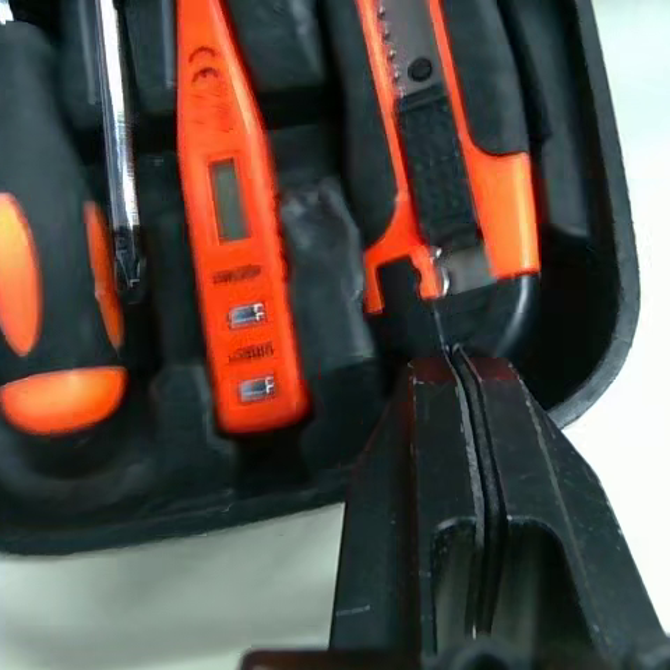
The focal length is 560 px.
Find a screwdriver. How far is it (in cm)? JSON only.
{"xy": [229, 187], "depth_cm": 10.8}
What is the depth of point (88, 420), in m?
0.102
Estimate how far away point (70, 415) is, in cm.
10.0
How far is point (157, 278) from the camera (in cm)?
10.9
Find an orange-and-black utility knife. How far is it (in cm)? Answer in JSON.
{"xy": [437, 138], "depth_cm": 11.1}
